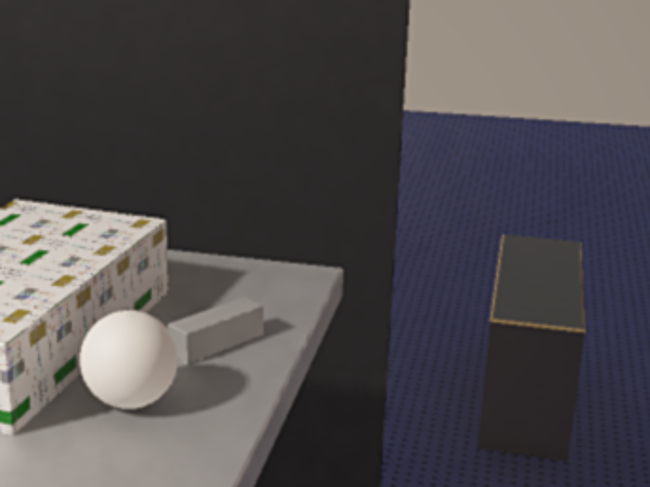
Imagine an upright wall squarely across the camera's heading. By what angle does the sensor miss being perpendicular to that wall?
69°.
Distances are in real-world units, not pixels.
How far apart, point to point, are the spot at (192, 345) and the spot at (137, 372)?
99 mm.
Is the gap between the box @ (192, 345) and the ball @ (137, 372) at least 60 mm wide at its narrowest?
No.
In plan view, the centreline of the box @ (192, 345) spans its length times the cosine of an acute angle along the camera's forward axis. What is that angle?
44°.
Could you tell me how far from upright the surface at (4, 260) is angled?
90°.
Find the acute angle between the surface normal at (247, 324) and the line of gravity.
89°.
